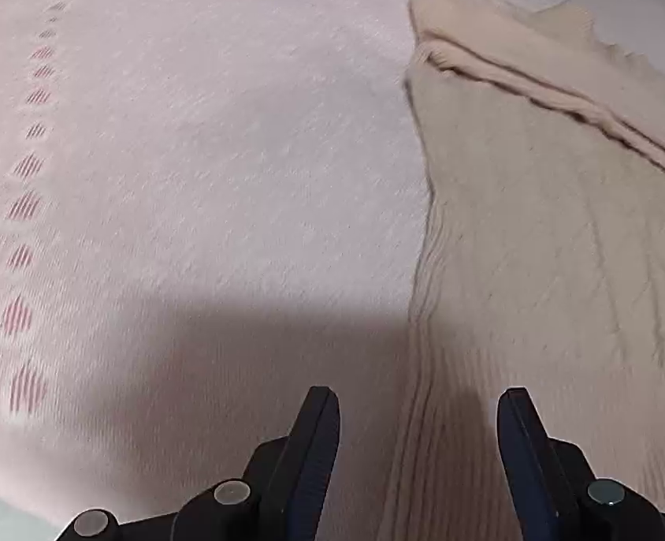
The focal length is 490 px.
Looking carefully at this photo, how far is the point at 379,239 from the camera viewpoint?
0.634ft

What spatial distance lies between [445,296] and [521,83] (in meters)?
0.19

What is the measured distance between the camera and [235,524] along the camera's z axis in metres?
0.07

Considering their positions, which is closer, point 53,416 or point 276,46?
point 53,416

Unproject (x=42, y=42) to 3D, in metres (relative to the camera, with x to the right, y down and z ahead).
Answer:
(-0.186, -0.137, 0.237)

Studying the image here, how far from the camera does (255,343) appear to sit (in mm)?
156

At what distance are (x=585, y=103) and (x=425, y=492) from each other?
27.6 cm

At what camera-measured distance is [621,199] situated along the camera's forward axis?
24.1cm

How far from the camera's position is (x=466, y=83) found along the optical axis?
0.28 meters

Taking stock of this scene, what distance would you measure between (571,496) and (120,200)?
0.18m

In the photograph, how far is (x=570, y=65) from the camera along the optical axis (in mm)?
310

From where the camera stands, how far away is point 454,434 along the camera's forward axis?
5.71 inches

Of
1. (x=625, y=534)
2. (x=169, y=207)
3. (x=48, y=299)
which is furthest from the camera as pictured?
(x=169, y=207)

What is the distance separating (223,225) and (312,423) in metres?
0.10

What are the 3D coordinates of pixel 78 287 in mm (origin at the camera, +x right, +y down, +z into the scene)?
(-90, 5, 155)

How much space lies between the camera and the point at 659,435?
153mm

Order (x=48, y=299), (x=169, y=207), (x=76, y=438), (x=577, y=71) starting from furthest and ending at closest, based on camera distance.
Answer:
1. (x=577, y=71)
2. (x=169, y=207)
3. (x=48, y=299)
4. (x=76, y=438)

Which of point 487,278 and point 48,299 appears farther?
point 487,278

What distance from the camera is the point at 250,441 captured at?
13.7 centimetres

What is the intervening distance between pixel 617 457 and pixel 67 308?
0.662 ft

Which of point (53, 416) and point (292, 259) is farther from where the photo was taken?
point (292, 259)

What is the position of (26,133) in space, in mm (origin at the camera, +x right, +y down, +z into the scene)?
(-149, -64, 192)

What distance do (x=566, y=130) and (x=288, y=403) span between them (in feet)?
0.79
